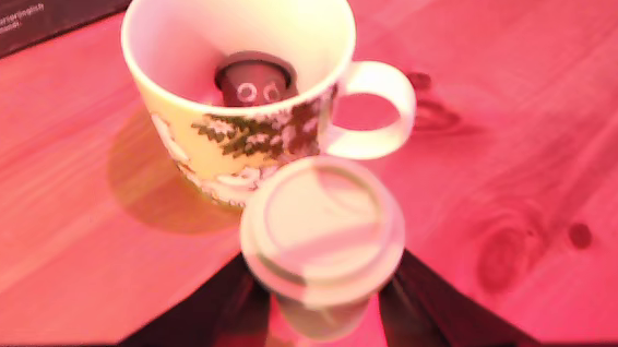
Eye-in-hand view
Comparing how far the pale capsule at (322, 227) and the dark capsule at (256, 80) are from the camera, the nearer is the pale capsule.
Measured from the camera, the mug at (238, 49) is 23 cm away.
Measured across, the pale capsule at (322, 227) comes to 3 cm.
